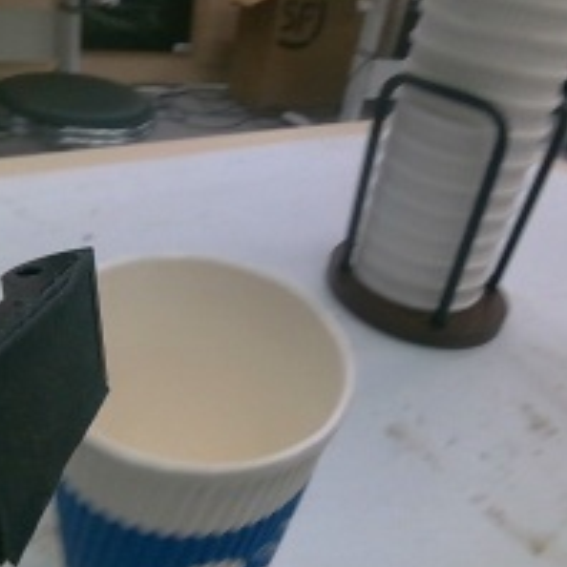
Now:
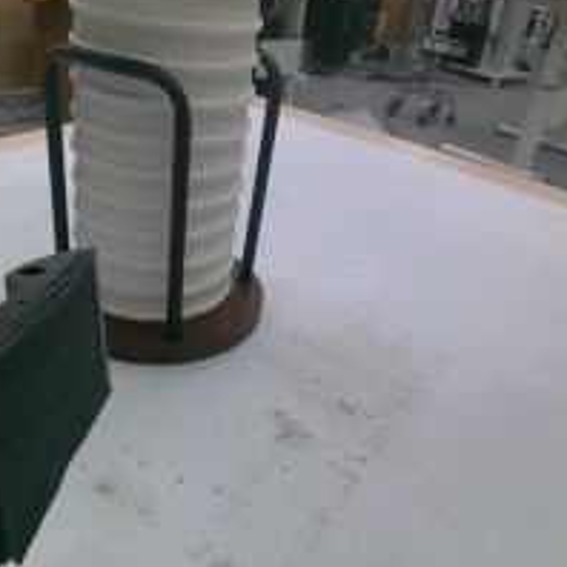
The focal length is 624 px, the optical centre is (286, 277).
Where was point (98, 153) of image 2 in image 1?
[411, 162]
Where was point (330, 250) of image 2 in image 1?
[558, 276]
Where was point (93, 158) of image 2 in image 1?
[404, 166]
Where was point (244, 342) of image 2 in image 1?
[492, 342]
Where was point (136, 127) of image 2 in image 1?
[453, 146]
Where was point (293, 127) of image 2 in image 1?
hidden
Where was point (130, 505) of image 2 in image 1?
[416, 450]
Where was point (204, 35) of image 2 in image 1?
[532, 78]
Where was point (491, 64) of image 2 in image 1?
out of view
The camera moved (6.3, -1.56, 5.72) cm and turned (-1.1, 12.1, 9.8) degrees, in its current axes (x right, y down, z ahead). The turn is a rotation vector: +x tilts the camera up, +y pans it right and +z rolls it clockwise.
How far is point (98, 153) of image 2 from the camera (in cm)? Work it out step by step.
In image 1: (411, 162)
Lens distortion: small
With the camera's turn undone = (411, 162) rotated by (1.1, -12.1, -9.8) degrees = (256, 143)
Shift in x = 256 − 98 = 158 px
Pixels from centre = 256 − 286 = -30 px
Depth = (focal length × move right − pixels from centre × move ahead) ÷ shift = (624 × 6.3 − (-30) × 5.72) ÷ 158 = (3931.2 − (-171.6)) ÷ 158 = 4102.8 ÷ 158 = 26.0 cm
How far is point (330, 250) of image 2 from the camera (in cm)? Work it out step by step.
In image 1: (558, 276)
Lens distortion: small
With the camera's turn undone = (558, 276) rotated by (1.1, -12.1, -9.8) degrees = (408, 232)
Shift in x = 408 − 330 = 78 px
Pixels from centre = 408 − 286 = 122 px
Depth = (focal length × move right − pixels from centre × move ahead) ÷ shift = (624 × 6.3 − 122 × 5.72) ÷ 78 = (3931.2 − 697.84) ÷ 78 = 3233.36 ÷ 78 = 41.5 cm
